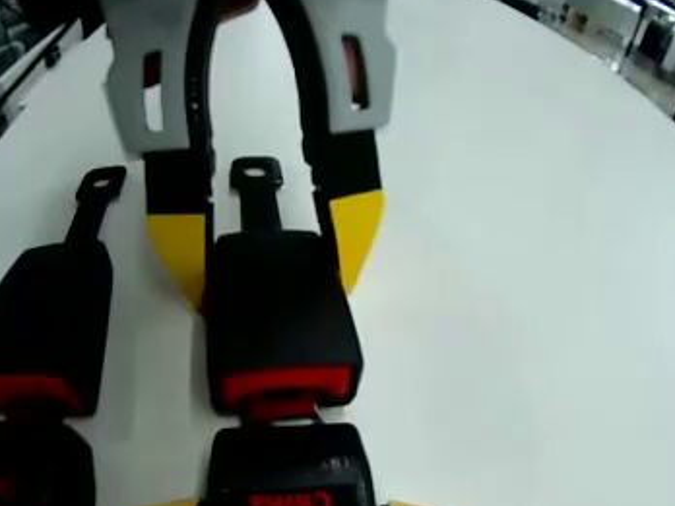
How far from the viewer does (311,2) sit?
4.48 inches

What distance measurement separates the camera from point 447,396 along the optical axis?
0.155 metres

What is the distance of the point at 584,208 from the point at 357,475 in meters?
0.280

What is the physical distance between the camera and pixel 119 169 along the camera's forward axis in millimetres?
214

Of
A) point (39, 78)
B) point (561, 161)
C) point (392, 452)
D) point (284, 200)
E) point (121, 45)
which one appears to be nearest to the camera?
point (121, 45)

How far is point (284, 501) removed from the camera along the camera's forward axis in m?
0.094

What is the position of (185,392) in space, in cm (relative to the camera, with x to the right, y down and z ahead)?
(-5.6, 5.1, 13.7)

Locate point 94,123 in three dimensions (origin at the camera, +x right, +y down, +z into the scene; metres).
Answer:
(-0.177, -0.107, 0.262)

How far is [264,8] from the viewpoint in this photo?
1.742ft

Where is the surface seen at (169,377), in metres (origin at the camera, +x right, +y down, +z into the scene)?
(-0.063, 0.046, 0.140)

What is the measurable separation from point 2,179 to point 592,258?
0.401 meters

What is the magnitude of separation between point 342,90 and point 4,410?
164 millimetres

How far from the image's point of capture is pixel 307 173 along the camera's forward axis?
0.239 meters

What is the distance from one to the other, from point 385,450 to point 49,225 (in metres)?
0.202

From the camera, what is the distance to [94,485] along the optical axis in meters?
0.102

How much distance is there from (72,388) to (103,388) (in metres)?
0.025

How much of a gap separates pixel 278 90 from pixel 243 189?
0.149 meters

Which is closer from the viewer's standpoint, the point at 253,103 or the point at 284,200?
the point at 284,200

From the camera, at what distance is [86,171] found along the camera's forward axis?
0.219 meters

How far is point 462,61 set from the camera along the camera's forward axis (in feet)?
1.553

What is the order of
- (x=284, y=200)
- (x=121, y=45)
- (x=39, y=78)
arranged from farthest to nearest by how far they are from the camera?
(x=39, y=78) > (x=284, y=200) > (x=121, y=45)

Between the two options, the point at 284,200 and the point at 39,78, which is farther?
the point at 39,78

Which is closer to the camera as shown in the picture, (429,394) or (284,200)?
(429,394)
